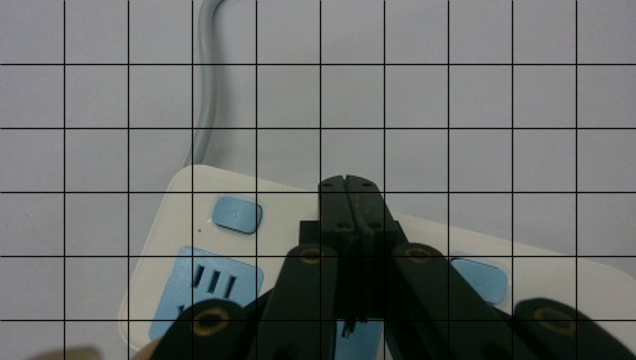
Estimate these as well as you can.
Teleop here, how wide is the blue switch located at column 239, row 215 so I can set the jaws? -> I'd estimate 1.2 cm.
